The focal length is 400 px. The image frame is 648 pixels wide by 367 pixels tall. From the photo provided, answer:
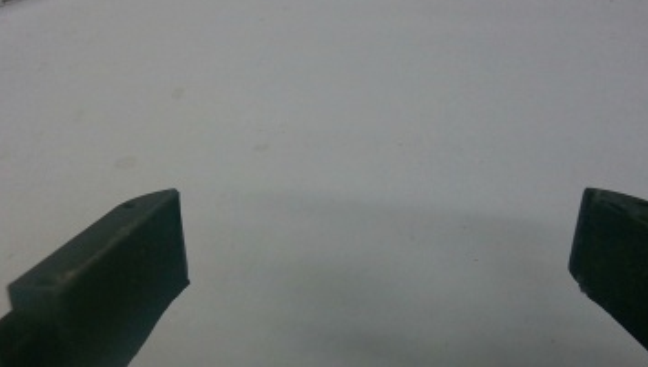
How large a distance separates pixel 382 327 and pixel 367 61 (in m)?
0.123

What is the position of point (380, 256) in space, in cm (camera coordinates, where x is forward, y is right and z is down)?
(13.5, 1.9, 2.5)

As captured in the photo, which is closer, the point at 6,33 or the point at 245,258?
the point at 245,258

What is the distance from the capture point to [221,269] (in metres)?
0.139

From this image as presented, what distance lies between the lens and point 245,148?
0.551ft

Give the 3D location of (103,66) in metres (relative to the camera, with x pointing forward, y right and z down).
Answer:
(0.212, -0.117, -0.062)

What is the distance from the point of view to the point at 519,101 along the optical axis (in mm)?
165

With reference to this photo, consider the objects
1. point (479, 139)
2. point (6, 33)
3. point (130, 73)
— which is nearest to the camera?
point (479, 139)

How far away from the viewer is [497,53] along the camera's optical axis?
0.598 ft

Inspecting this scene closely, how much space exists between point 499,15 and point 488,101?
6.2 cm

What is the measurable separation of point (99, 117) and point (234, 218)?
3.69 inches

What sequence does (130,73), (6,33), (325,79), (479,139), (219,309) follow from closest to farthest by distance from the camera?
(219,309), (479,139), (325,79), (130,73), (6,33)

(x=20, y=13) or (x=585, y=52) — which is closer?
(x=585, y=52)

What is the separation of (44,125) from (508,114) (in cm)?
21.1

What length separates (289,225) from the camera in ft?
0.476

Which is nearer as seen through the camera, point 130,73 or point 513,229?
point 513,229

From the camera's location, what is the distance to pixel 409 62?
0.185 m

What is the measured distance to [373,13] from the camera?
0.210m

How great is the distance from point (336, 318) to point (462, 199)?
0.202 feet

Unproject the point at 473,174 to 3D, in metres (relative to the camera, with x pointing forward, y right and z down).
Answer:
(0.148, 0.057, -0.003)

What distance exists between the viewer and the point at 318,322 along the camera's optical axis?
0.126m

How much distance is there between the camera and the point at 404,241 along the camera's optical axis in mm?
137

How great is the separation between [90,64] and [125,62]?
2.0 centimetres
